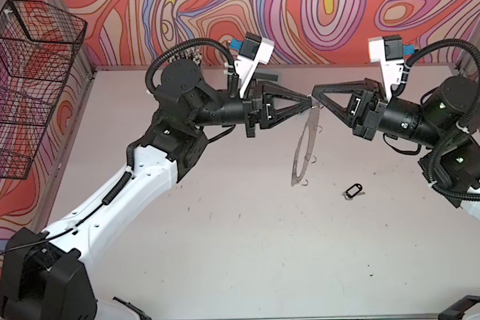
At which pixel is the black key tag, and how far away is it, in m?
(352, 192), 0.963 m
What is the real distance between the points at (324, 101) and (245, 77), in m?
0.13
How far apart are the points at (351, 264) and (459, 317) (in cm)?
24.3
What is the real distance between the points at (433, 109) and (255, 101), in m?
0.24
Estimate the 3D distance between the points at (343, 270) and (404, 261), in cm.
13.1
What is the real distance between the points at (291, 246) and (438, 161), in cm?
45.4
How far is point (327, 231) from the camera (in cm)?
91.2
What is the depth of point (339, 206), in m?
0.95
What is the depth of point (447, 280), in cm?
84.4
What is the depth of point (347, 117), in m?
0.59
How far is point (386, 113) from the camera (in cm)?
57.4
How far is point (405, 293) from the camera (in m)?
0.83
